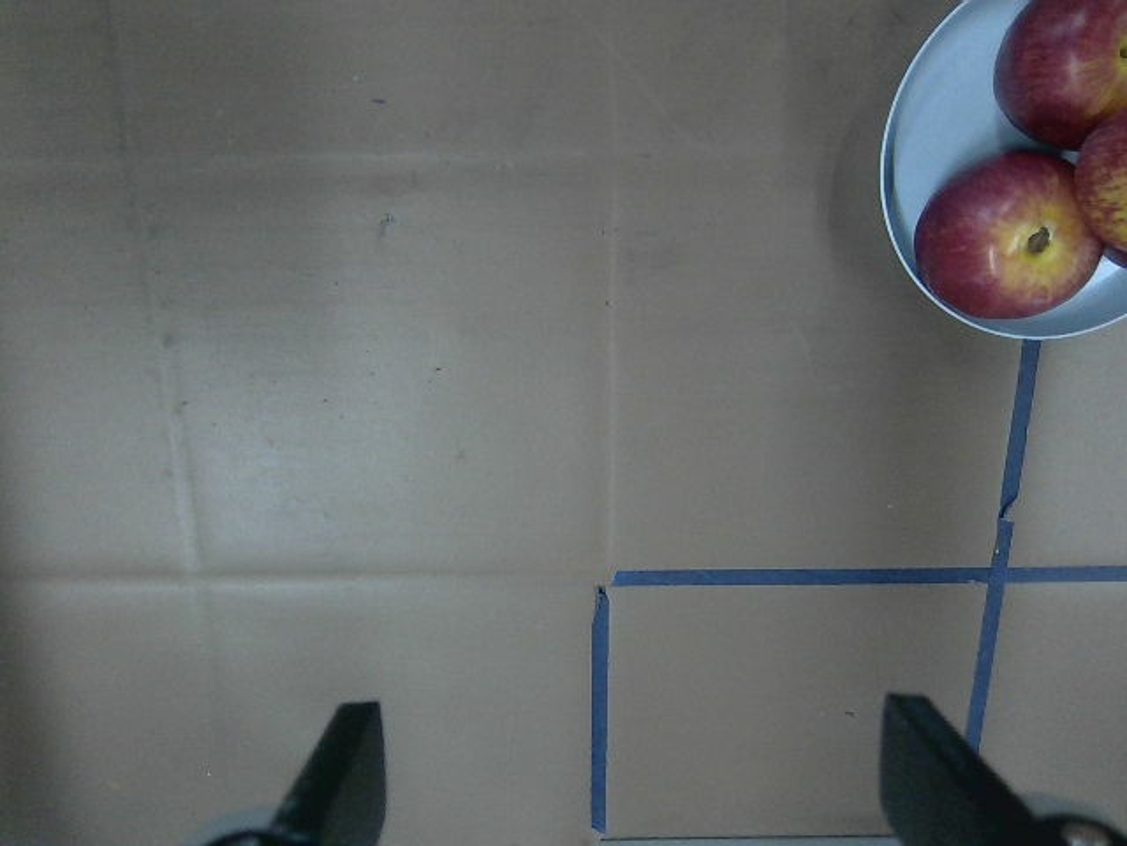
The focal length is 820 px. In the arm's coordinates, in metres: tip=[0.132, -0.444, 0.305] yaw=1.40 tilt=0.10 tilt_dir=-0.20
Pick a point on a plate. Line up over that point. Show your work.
Plate: pixel (948, 124)
Going straight down, the gripper lands at: (593, 417)
Error right in the picture ≈ 0.183 m
Error up in the picture ≈ 0.150 m
Picture right, in the arm's axes = (cos(yaw), sin(yaw)) = (cos(1.40), sin(1.40)) = (0.170, 0.985)
Picture up, in the arm's axes = (-sin(yaw), cos(yaw)) = (-0.985, 0.170)
Move = error right × picture right + error up × picture up = 0.183 × (0.170, 0.985) + 0.150 × (-0.985, 0.170) = (-0.117, 0.206) m
New position = tip + move = (0.132, -0.444) + (-0.117, 0.206) = (0.015, -0.238) m
Length of the move = √((-0.117)² + 0.206²) = 0.237 m
Lined up already (within 0.02 m)? 0.237 ≥ 0.02, so no
